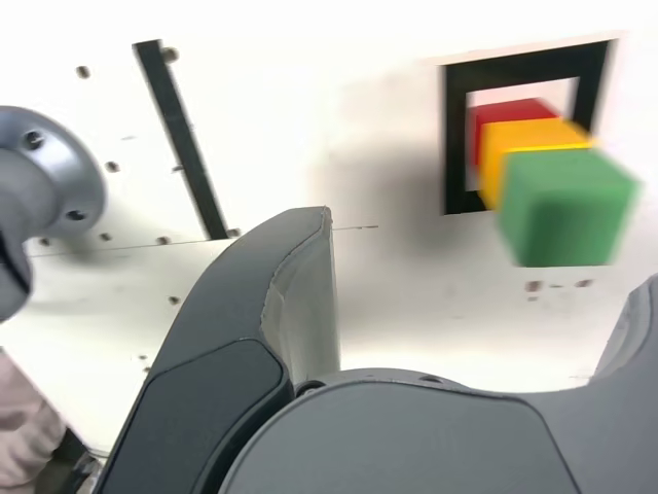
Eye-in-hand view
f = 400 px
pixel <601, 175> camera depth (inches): 7
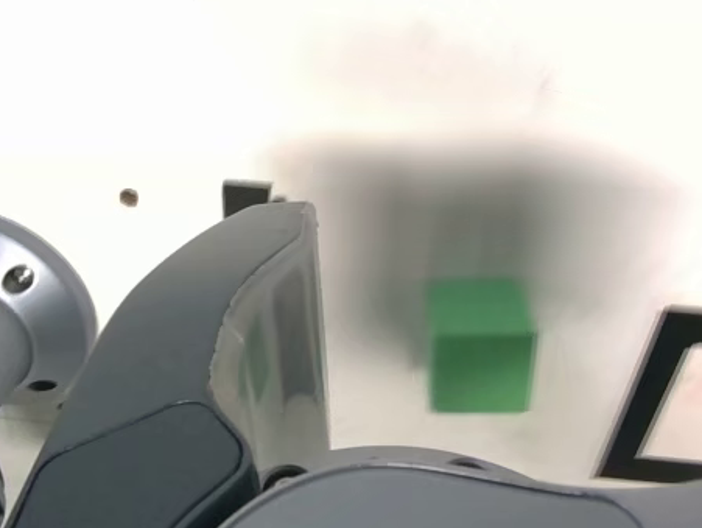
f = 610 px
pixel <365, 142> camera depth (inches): 9
